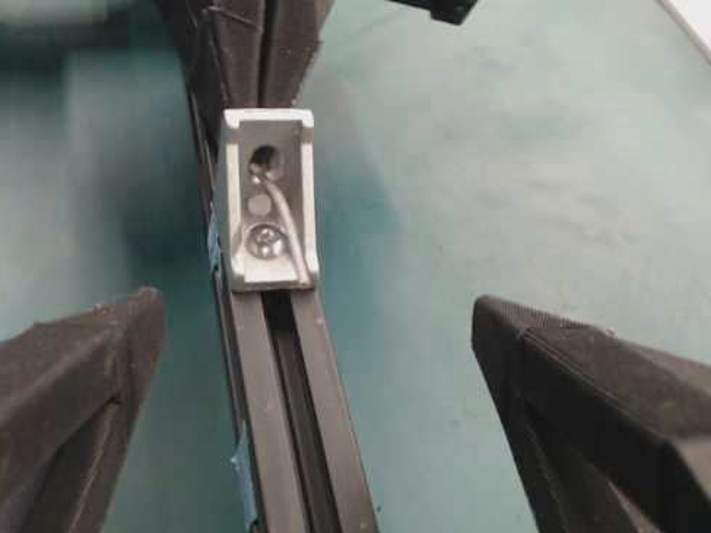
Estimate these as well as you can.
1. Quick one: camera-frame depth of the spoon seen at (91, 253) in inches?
spoon not visible
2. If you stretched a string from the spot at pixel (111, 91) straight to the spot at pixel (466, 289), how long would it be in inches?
5.1
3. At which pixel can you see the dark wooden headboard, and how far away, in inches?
not found
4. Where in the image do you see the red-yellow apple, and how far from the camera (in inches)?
no red-yellow apple visible
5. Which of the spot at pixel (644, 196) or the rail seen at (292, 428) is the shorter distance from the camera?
rail seen at (292, 428)
